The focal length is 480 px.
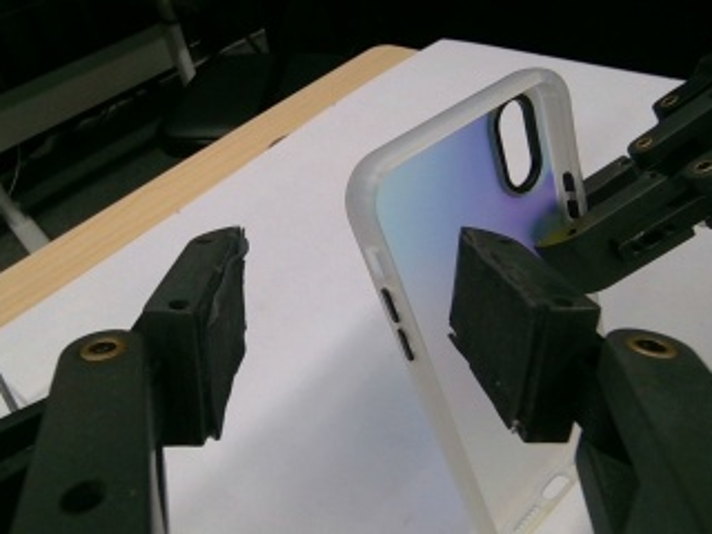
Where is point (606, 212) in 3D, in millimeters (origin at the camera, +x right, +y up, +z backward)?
(73, 16, -147)

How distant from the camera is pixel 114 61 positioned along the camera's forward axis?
149.3cm

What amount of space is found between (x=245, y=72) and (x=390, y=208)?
1.10 m

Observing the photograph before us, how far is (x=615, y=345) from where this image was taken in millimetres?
75

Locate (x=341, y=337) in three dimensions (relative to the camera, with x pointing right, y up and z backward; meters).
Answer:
(-0.010, -0.044, -0.303)

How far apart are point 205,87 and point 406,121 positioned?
2.532ft

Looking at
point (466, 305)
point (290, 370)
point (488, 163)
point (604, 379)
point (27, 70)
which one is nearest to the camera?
point (604, 379)

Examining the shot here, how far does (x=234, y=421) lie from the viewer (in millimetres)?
268

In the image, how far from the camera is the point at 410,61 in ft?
1.83

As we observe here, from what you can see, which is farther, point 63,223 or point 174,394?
point 63,223

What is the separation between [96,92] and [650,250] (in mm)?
1727

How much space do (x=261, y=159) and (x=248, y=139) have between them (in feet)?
0.27

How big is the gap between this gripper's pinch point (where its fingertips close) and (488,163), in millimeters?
54

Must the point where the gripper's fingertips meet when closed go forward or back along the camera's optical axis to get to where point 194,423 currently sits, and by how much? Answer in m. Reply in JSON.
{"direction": "back", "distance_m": 0.036}

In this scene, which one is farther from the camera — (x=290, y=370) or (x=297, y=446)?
(x=290, y=370)

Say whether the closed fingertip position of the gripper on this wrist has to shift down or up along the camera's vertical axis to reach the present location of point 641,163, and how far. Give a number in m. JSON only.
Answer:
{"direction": "up", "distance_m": 0.035}

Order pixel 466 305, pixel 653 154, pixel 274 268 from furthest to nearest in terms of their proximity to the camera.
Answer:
pixel 274 268 → pixel 653 154 → pixel 466 305

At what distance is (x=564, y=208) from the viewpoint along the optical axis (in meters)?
0.16

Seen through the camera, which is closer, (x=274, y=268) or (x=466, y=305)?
(x=466, y=305)

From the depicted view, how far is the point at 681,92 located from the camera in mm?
169

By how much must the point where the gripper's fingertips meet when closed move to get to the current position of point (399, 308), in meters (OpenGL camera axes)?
(0.010, -0.008, -0.013)

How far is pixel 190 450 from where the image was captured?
0.848 feet

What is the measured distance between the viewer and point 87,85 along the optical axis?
146.3 cm

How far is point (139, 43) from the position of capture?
1.53 metres

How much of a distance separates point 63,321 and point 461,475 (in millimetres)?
306

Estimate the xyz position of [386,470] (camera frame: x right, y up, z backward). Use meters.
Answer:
(0.015, -0.102, -0.243)

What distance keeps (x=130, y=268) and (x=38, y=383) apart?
0.347 ft
